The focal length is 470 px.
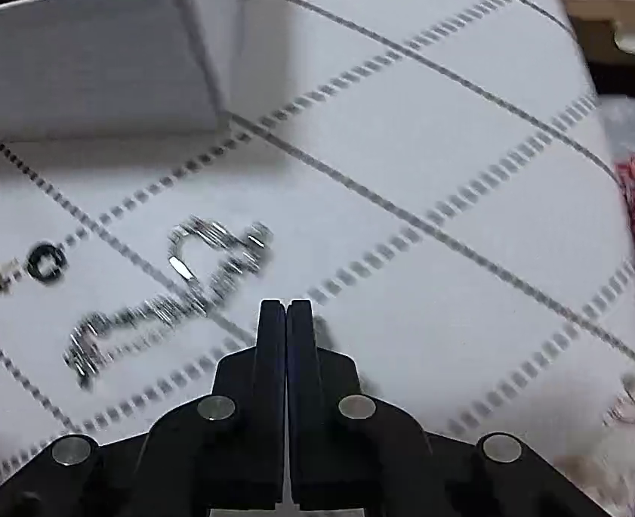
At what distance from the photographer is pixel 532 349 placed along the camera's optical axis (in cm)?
13.2

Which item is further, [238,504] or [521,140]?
[521,140]

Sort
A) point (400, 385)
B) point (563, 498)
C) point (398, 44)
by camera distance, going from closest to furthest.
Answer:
point (563, 498)
point (400, 385)
point (398, 44)

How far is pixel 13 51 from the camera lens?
9.5cm

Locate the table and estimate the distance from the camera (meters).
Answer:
[439, 134], 0.148 meters

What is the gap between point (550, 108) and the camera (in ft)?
0.497

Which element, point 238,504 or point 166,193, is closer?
point 238,504

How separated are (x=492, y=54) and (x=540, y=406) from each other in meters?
0.126

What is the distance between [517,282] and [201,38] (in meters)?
0.115

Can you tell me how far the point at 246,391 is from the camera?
8.3 centimetres

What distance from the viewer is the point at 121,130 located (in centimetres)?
14.3

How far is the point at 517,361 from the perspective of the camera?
0.132 m

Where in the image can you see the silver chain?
(167, 298)

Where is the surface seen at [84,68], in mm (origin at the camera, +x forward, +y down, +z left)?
(106, -50, 63)

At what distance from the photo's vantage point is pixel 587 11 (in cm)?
44.7

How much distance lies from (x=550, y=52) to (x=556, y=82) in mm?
15

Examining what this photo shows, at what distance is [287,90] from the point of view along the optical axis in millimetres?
152

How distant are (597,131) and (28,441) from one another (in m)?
0.228

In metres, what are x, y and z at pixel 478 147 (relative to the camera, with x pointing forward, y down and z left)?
(0.148, -0.036, -0.055)

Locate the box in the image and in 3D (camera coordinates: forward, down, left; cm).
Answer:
(23, 81), at (10.9, -4.9, 8.5)
